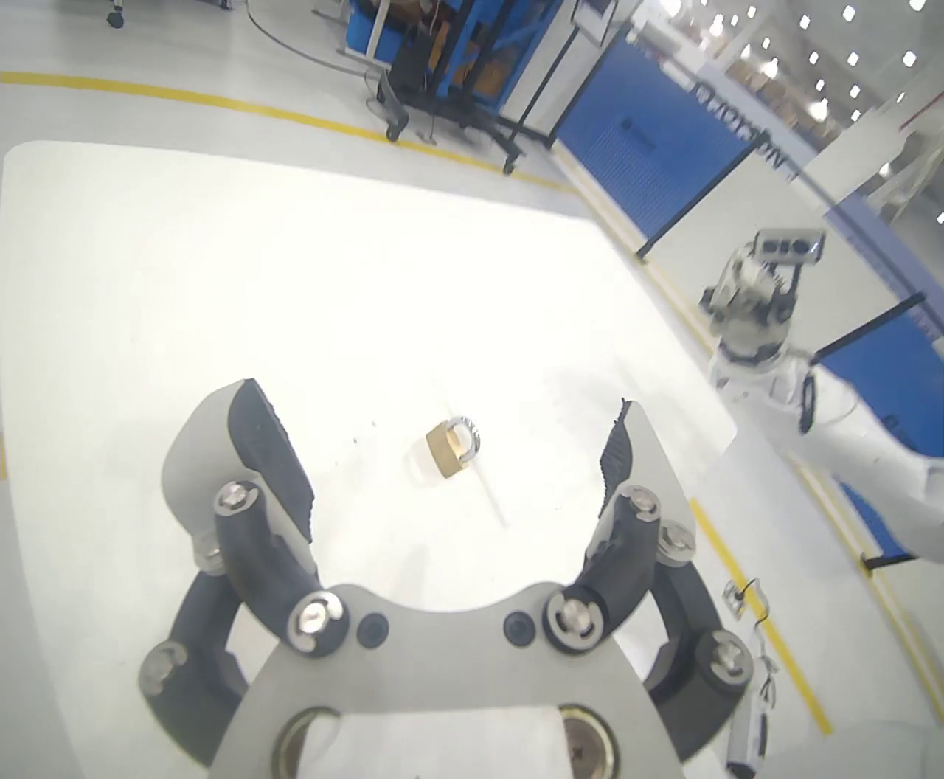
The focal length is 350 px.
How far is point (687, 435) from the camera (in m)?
0.605
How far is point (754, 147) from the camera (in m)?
2.246
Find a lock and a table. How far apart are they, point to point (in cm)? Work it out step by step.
Lock: pixel (450, 448), depth ≈ 30.2 cm
Table: pixel (220, 259), depth ≈ 31.2 cm
Difference in the image plane ≈ 27.0 cm
Depth difference = 31.2 - 30.2 = 1.0 cm
Distance = sqrt(difference in the image plane^2 + depth difference^2) = sqrt(27.0^2 + 1.0^2) = 27.0 cm
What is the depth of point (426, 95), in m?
2.094
